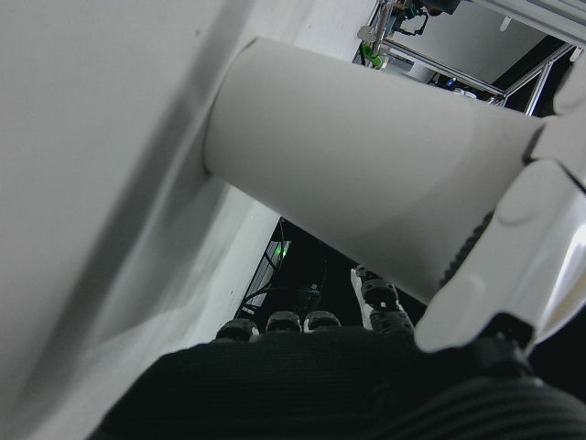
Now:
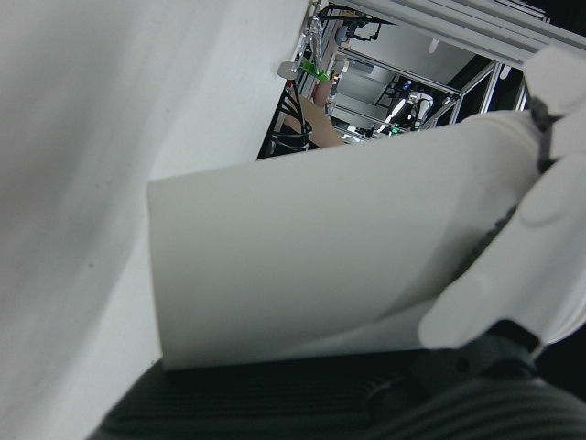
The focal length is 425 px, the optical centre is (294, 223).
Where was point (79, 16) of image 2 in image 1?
out of view
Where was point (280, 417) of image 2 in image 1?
on the gripper
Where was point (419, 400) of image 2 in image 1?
on the gripper
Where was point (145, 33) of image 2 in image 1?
out of view
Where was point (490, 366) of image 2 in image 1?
on the gripper
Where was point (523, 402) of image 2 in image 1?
on the gripper
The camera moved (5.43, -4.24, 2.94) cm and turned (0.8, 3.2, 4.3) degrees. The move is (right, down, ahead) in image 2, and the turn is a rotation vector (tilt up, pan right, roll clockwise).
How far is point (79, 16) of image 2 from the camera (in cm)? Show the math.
Match in image 1: out of view, so can't triangulate
Depth ≈ 15.4 cm
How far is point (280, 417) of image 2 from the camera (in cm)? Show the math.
Match in image 1: it moves with the camera, so can't triangulate
Depth ≈ 8.7 cm
